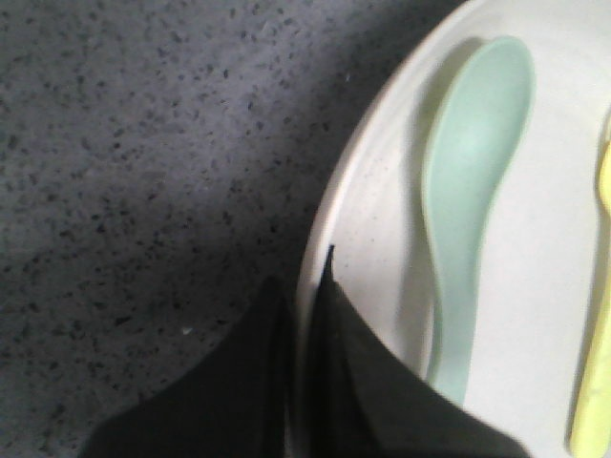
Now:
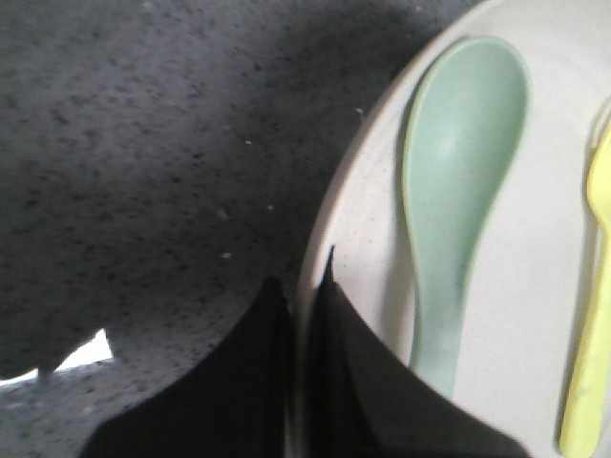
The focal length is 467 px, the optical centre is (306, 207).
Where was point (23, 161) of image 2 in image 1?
hidden
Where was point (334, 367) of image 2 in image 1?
on the gripper
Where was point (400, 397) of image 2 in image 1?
on the gripper
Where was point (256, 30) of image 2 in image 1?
out of view
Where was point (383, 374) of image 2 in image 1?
on the gripper
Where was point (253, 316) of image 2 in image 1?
on the gripper
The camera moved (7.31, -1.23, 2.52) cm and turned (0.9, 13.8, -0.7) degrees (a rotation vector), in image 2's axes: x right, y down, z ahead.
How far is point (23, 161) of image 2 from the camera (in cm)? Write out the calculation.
Match in image 1: hidden, so can't triangulate
Estimated depth ≈ 14.9 cm
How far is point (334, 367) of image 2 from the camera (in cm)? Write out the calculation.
Match in image 1: it moves with the camera, so can't triangulate
Estimated depth ≈ 8.3 cm
